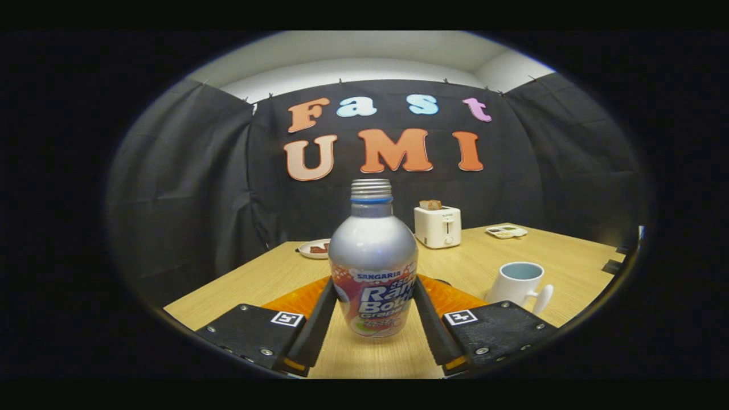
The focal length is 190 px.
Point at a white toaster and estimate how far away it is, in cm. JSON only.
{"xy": [437, 225], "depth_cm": 58.5}
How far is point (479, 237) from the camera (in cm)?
65.9
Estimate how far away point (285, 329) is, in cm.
6.2
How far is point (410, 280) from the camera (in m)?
0.118
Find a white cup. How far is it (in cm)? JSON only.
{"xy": [516, 287], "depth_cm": 17.8}
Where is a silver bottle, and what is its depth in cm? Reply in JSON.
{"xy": [372, 250], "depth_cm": 10.4}
